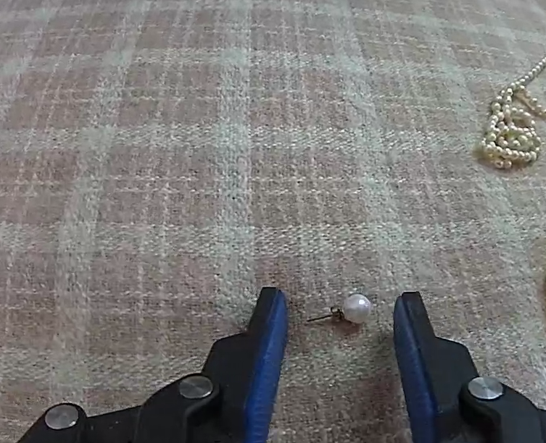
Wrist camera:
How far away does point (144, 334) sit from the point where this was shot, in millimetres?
119 millimetres
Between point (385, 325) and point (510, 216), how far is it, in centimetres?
7 centimetres
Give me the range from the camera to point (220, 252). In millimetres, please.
133 millimetres
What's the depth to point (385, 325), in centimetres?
13 centimetres
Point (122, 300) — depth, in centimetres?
12 centimetres
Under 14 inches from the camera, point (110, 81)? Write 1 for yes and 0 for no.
1
